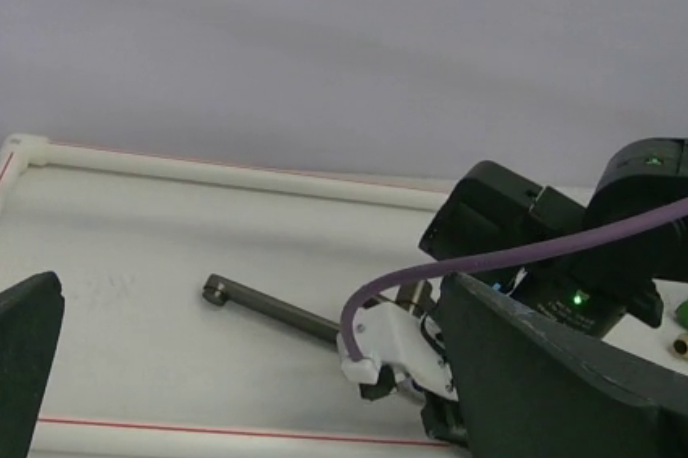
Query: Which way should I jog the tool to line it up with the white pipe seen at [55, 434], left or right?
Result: Left
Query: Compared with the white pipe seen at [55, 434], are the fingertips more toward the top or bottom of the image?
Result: Top
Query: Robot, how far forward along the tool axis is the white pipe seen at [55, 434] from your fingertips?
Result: ~8.6 cm
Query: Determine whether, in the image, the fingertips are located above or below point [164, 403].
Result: Above
